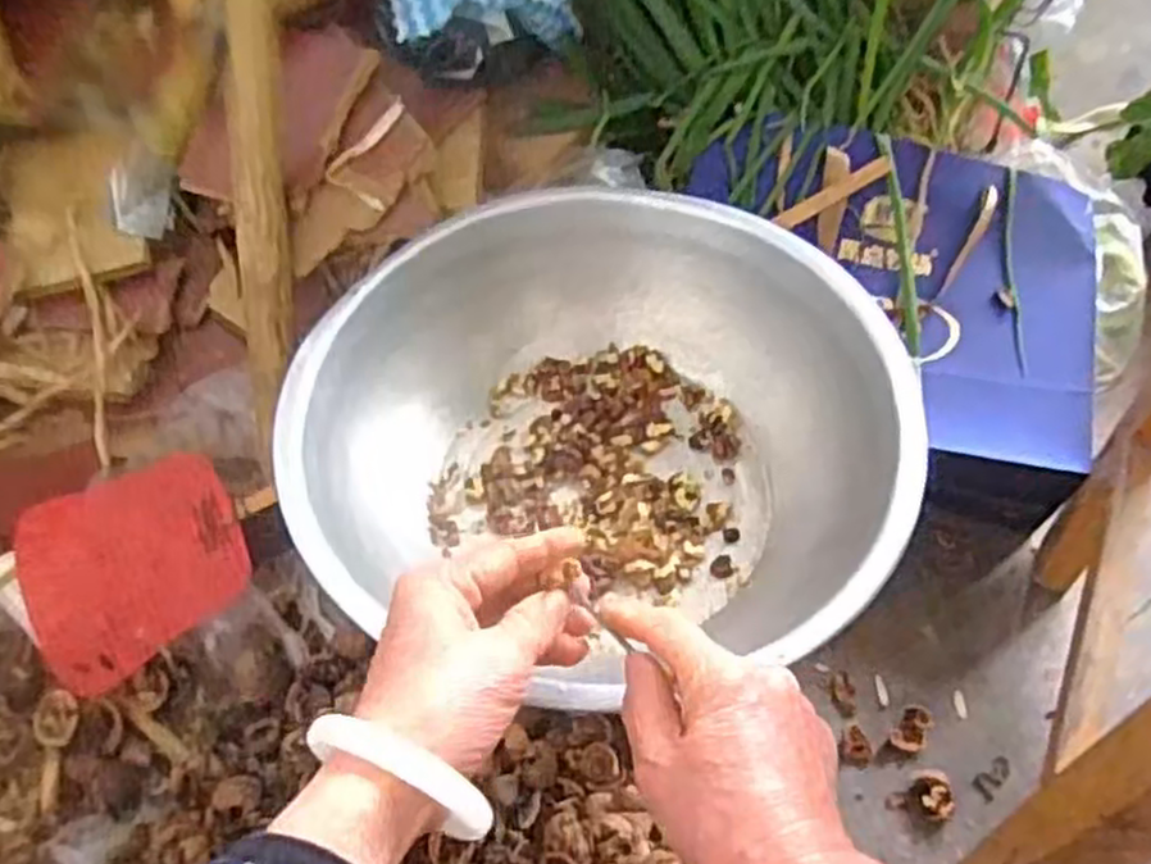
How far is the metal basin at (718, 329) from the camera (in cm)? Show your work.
Opposite edges: (273, 432), (929, 436)
True span ≈ 43.0 cm
Span in the image = √((929 - 273)² + (436 - 432)²) = 656 px
Focal length ≈ 980 px
Depth = focal length × true span / span in the image = 980 × 43.0 / 656 = 64.2 cm
